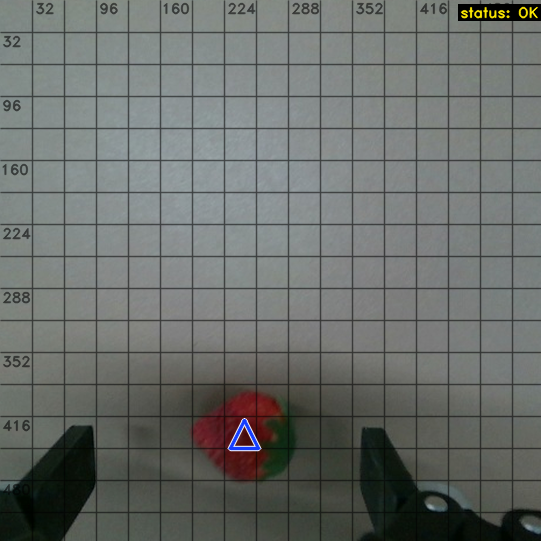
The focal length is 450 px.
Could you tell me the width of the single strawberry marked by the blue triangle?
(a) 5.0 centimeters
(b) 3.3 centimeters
b
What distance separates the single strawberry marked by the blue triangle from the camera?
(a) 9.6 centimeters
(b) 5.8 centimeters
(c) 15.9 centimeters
c
